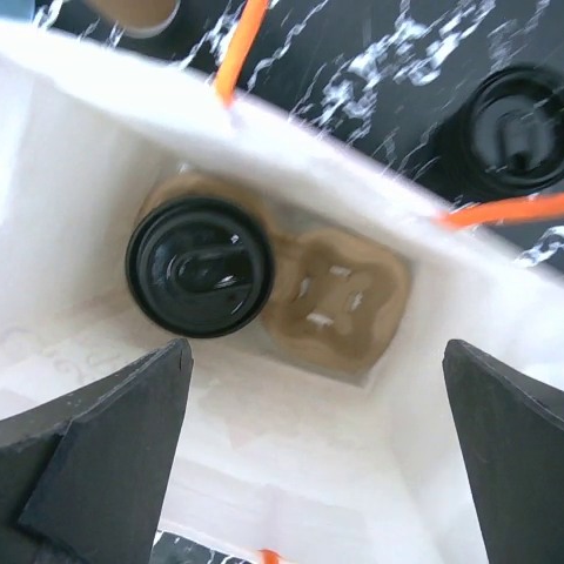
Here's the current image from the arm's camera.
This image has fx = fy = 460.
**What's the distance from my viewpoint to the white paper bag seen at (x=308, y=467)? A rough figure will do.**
8 inches

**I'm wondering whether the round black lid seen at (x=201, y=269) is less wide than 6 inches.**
yes

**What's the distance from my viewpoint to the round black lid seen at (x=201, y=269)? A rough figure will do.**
11 inches

